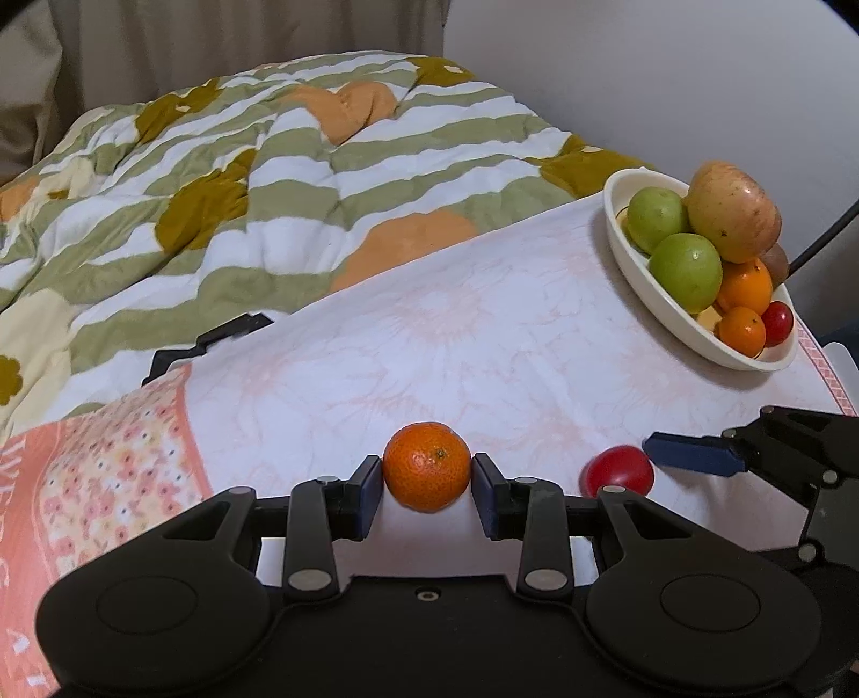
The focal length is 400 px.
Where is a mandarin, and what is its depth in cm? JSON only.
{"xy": [427, 467], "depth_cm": 14.0}
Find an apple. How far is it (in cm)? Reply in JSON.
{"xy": [732, 209], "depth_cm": 18.0}
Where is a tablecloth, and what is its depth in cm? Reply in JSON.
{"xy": [482, 333], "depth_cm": 21.3}
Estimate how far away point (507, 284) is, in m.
0.23
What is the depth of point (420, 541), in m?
0.16
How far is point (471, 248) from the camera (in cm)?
28.1
